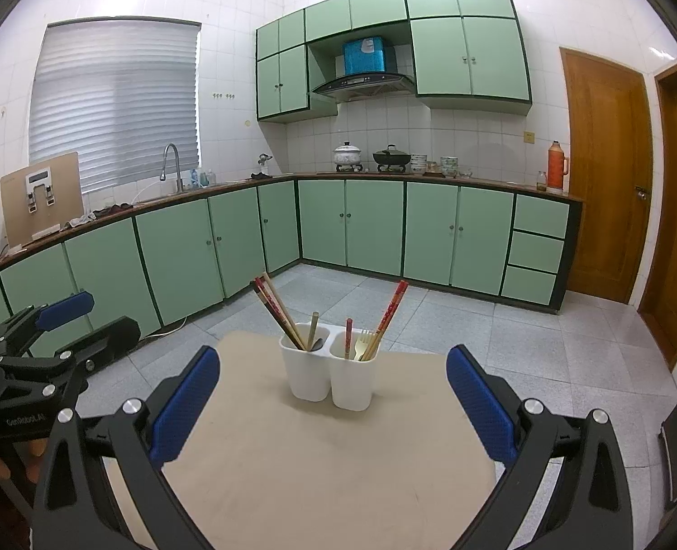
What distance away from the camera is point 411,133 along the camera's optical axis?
200.1 cm

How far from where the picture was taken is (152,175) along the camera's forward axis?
1.574 meters

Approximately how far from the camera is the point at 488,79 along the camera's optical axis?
1.205 m

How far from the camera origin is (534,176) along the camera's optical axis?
1.592 meters

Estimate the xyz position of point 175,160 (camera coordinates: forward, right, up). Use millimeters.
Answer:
(1672, -1200, 845)

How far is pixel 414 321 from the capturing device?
1.531 meters

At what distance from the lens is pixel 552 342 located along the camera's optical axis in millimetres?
1189

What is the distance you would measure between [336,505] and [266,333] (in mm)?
1272

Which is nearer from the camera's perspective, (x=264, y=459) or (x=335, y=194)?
(x=264, y=459)

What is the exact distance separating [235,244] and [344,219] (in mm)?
815

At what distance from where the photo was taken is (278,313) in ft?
1.428

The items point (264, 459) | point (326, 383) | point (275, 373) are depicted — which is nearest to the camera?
point (264, 459)

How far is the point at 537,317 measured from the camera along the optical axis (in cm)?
142.8

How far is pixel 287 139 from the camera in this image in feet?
8.664

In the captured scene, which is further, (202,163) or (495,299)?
(202,163)

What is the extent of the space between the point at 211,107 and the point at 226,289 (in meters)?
1.519

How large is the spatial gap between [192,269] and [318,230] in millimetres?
1062

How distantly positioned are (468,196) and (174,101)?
2197 mm

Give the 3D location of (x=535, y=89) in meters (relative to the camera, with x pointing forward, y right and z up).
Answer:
(1.310, 1.458, 1.358)

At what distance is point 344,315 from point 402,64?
2043 mm

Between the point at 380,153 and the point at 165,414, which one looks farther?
the point at 380,153

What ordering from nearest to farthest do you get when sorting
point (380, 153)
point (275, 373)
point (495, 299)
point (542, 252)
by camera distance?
1. point (275, 373)
2. point (542, 252)
3. point (495, 299)
4. point (380, 153)

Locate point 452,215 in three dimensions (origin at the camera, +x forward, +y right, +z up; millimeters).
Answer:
(1612, 711, 370)
